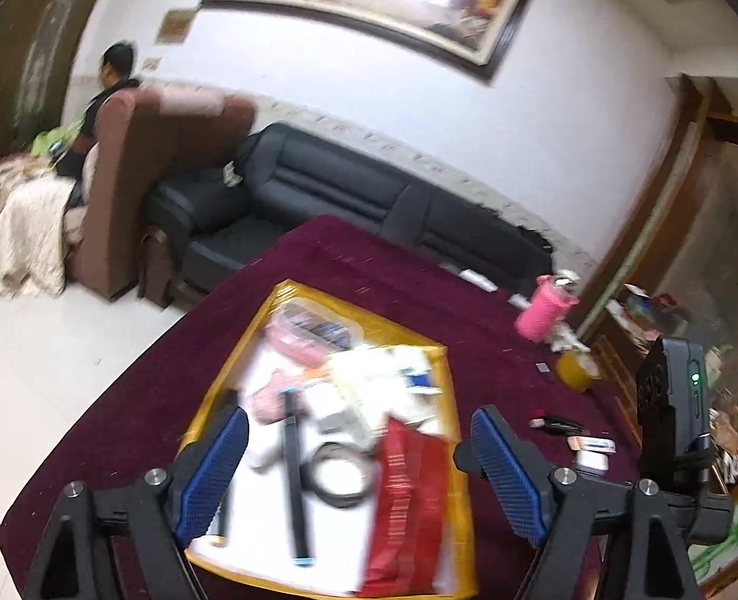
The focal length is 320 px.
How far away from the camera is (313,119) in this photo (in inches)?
63.09

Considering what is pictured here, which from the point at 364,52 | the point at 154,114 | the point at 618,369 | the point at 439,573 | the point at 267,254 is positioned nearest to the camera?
the point at 439,573

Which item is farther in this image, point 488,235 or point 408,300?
point 488,235

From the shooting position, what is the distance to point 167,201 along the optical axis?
105.4cm

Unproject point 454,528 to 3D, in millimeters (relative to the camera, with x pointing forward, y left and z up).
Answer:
(213, -74, -189)

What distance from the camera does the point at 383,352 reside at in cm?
38.4

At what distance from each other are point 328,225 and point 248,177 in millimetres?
995

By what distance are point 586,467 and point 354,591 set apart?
395 millimetres

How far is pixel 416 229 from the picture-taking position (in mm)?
1549

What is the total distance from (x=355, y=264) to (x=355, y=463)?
41.2 cm

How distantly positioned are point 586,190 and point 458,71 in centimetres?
102.8

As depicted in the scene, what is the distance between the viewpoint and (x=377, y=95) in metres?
1.514

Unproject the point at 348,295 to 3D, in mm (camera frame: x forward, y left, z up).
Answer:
(510, 32, 7)

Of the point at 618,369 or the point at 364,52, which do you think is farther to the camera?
the point at 364,52

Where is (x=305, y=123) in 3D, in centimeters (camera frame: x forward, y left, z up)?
(161.5, 35.0, 100.5)

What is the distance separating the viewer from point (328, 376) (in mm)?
308

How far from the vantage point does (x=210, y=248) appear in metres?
1.116

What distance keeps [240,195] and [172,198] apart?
0.379m

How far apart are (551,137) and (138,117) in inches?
78.54

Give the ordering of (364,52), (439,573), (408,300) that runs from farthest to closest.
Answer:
(364,52), (408,300), (439,573)

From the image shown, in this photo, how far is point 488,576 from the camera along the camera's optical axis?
0.204m

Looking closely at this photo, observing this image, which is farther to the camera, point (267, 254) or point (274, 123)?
point (274, 123)

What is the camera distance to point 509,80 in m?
1.365
